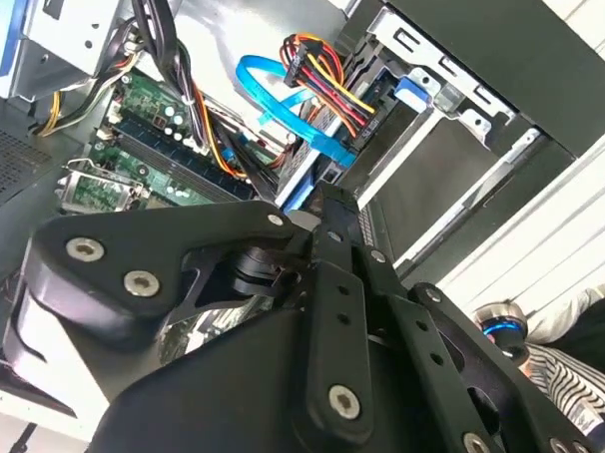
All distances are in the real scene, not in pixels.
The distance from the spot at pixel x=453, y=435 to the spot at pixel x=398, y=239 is 24.0 cm.
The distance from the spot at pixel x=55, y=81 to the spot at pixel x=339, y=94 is 16.8 cm.
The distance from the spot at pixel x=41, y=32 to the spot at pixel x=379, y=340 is 20.2 cm.
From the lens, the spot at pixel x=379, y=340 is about 9.5 cm away.
